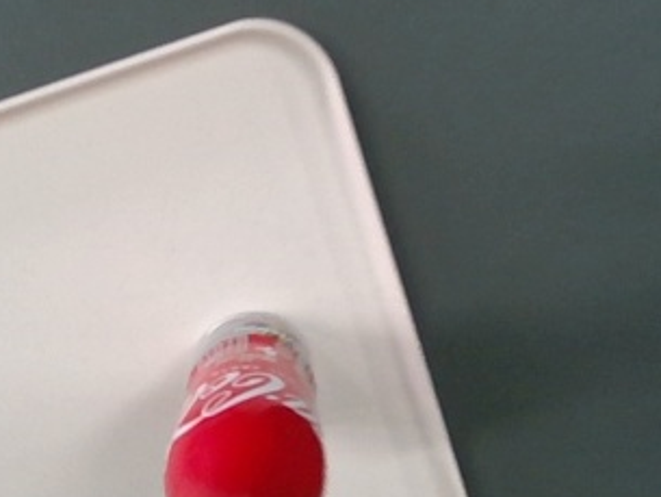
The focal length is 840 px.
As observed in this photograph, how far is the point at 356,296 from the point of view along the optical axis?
354 mm

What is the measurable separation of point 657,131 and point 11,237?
0.272m

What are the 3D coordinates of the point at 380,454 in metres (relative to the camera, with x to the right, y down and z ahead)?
(0.021, 0.089, 0.366)

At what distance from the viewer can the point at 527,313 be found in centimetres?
36.3

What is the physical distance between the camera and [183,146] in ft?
1.117

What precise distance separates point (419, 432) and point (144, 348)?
12.4 cm

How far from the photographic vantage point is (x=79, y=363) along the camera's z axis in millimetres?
352

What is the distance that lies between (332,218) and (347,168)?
2.1 cm

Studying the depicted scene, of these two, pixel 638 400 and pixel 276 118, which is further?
pixel 638 400

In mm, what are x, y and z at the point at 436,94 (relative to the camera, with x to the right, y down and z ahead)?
(43, -63, 347)

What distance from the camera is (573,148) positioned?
35.4 cm

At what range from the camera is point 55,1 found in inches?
13.01

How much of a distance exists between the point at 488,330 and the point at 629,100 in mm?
111

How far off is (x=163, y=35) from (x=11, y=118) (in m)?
0.071

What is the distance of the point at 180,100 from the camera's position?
33.8 cm

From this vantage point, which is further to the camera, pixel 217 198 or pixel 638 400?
pixel 638 400

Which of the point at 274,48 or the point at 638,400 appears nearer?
the point at 274,48

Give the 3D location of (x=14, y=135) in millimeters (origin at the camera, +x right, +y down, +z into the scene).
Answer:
(-131, -47, 335)

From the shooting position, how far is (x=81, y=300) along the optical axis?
1.142 ft

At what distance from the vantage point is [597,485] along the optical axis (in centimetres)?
37.8

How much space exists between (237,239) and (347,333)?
61mm
